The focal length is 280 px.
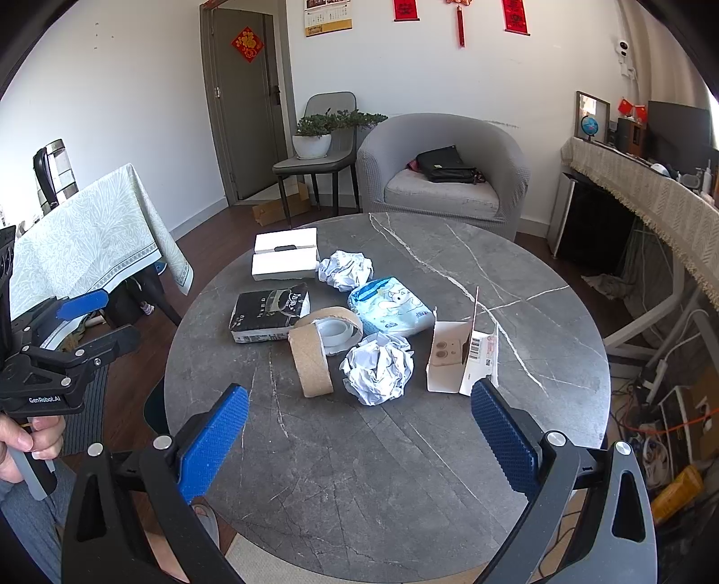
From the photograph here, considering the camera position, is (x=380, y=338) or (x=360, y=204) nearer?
(x=380, y=338)

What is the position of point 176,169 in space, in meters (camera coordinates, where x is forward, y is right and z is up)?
(1.630, -1.432, 1.049)

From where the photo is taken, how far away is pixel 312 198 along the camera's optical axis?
188.1 centimetres

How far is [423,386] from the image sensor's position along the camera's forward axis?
207 millimetres

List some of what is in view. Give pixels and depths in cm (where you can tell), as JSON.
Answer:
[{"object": "brown tape roll", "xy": [315, 355], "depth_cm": 18.7}, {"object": "black packet", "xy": [268, 310], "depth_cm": 25.1}, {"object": "cloth-covered table", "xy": [90, 225]}, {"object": "potted plant", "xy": [315, 135], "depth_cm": 122.5}, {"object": "white folded box", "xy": [286, 259], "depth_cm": 30.5}, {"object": "torn white card box", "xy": [459, 360], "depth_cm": 21.6}]

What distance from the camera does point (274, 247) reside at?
310 millimetres

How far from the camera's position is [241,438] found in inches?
6.97

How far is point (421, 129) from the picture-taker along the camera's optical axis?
1.24 metres

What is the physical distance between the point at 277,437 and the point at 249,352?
0.09 meters

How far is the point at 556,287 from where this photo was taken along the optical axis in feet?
0.94

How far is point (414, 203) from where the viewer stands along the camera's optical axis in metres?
1.06

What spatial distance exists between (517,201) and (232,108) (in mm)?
2394

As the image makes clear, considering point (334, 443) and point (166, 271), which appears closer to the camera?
point (334, 443)

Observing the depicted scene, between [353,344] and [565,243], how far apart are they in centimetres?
154.0

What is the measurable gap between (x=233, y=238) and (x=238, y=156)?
1.06 metres

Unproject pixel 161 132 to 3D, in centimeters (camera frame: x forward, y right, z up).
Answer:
(136.2, -147.5, 127.7)

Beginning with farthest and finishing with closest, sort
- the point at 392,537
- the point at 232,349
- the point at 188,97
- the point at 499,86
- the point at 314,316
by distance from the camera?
the point at 188,97 > the point at 499,86 > the point at 232,349 > the point at 314,316 > the point at 392,537

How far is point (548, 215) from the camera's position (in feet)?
4.49
